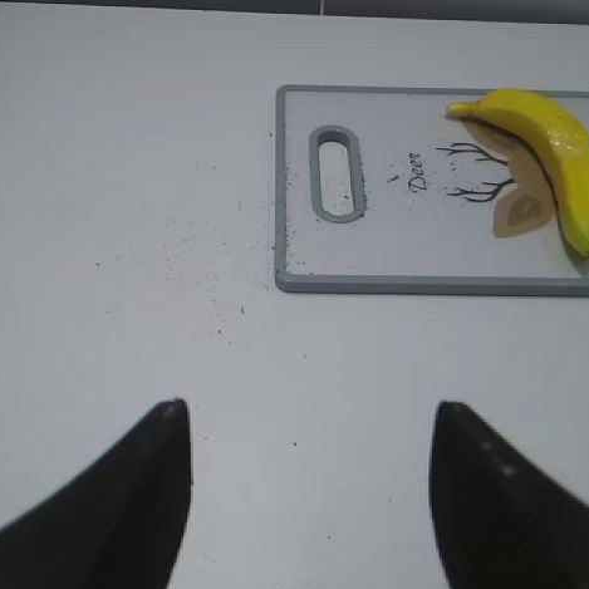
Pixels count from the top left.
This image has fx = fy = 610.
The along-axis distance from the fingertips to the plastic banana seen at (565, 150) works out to 0.361 m.
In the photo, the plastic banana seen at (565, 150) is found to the right of the gripper.
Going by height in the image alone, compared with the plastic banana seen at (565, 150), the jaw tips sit lower.
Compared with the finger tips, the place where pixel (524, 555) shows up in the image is lower.
